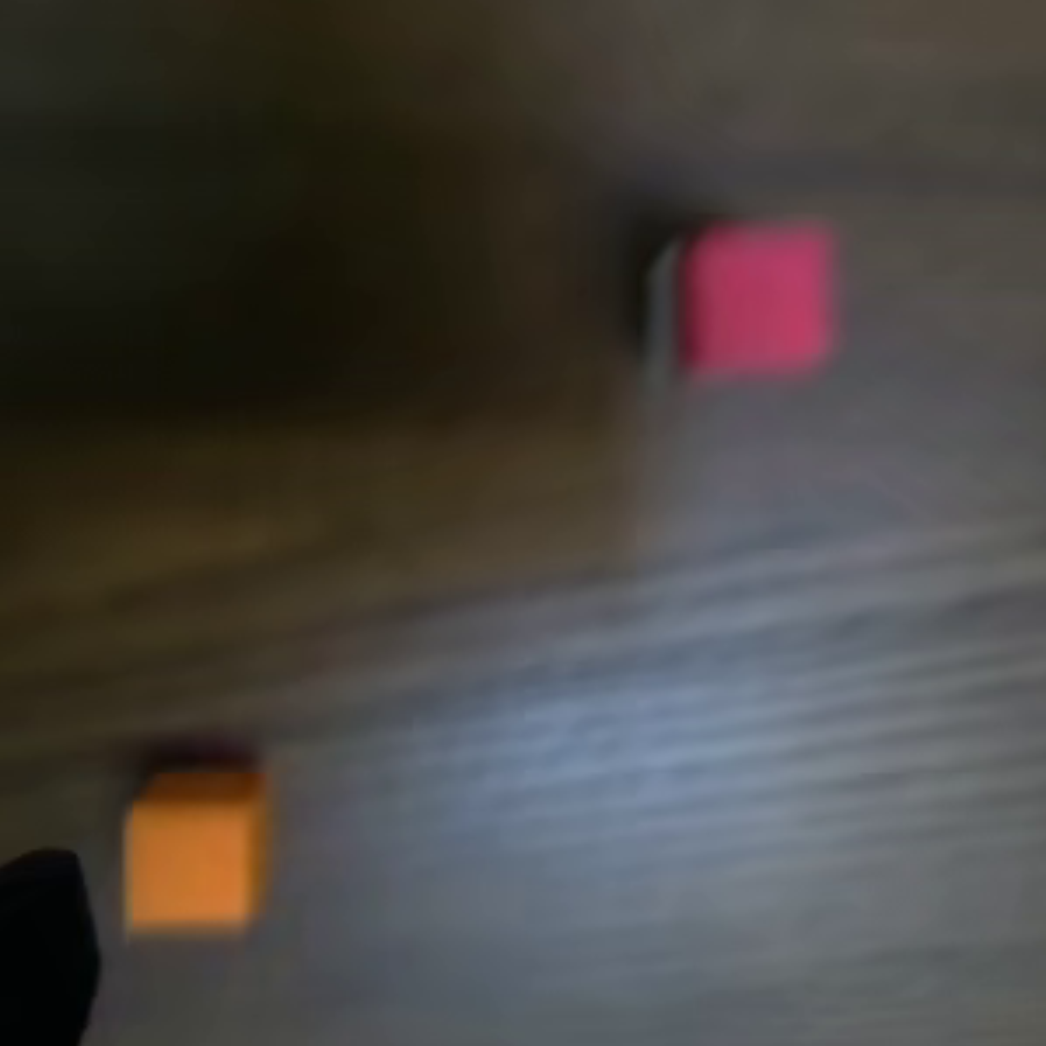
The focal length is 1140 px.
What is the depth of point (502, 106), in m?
0.268
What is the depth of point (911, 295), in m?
0.283
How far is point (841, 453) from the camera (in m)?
0.284
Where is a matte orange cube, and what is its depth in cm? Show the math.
Location: (197, 823)
Opposite edges: (197, 771), (197, 932)
Apparent span = 932 - 771 = 161 px
Actual span ≈ 3.5 cm
Depth = focal length * actual span / apparent span = 1140 * 3.5 / 161 = 24.8 cm
